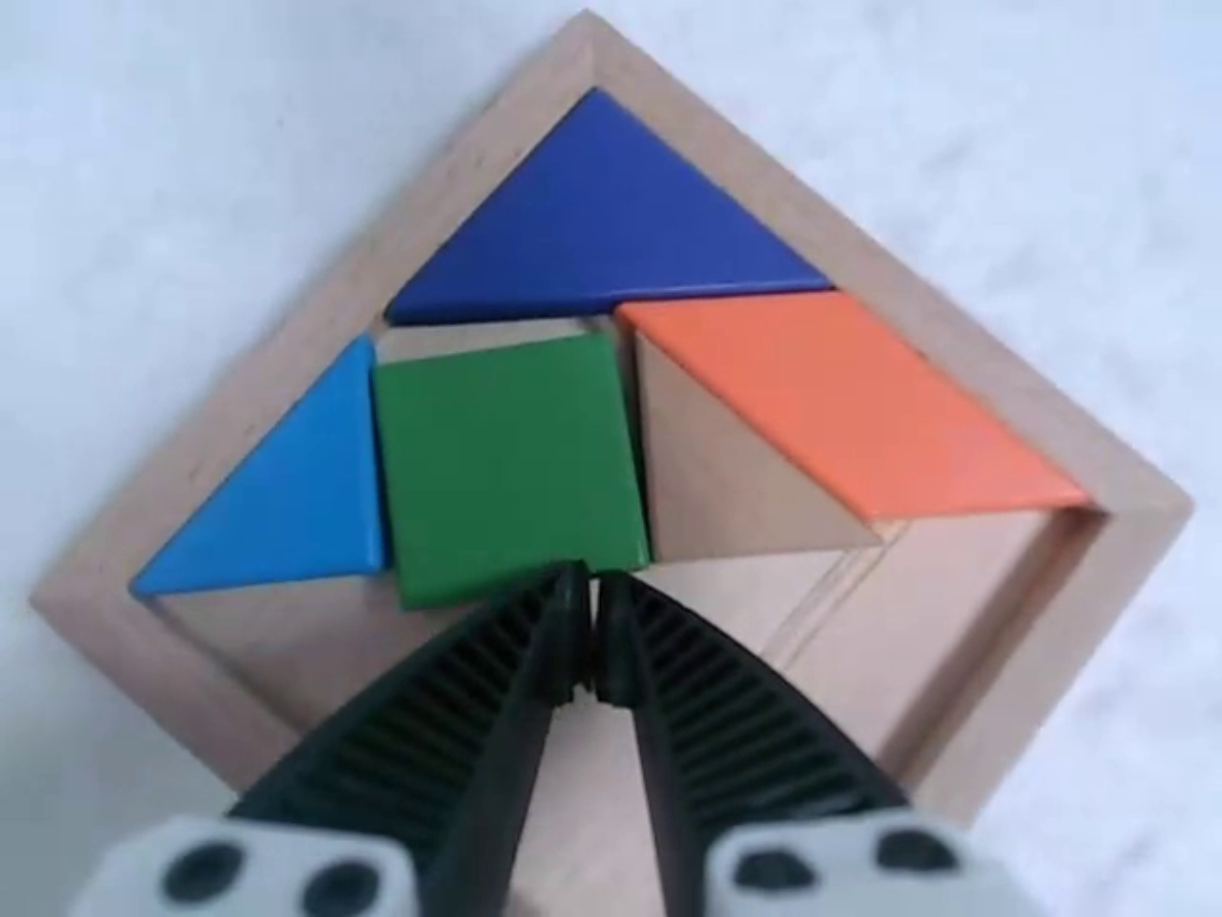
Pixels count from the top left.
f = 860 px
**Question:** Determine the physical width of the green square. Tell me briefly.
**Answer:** My estimate is 3.4 centimetres.

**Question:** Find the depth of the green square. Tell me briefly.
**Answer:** Estimated at 12.1 centimetres.

